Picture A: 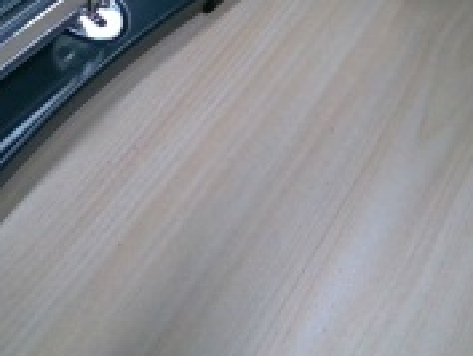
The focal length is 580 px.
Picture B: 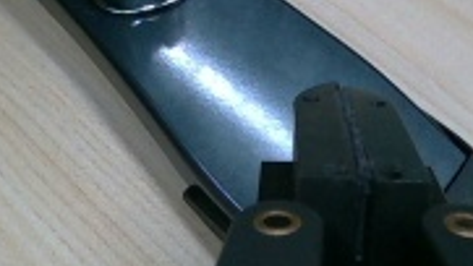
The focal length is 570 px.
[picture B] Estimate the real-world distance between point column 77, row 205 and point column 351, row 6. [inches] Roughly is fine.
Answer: Around 3 inches, point to point.
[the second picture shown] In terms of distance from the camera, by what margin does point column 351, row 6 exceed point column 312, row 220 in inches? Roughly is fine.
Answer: Roughly 3 inches.
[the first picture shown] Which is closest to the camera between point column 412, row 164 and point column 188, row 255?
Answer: Point column 188, row 255.
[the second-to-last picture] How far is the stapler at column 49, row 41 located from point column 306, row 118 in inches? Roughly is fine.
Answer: Around 4 inches, point to point.
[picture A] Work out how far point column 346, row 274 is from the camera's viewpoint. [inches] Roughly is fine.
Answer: Roughly 8 inches.
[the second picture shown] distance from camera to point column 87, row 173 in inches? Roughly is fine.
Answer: Around 5 inches.
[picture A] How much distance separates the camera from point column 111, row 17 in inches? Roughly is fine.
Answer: Estimated at 8 inches.
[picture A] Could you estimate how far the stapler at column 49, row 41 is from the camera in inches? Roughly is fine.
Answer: It's about 7 inches away.
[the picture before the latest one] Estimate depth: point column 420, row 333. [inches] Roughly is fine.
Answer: I'd estimate 8 inches.
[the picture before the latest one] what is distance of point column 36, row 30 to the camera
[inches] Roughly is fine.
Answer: The camera is 7 inches from point column 36, row 30.
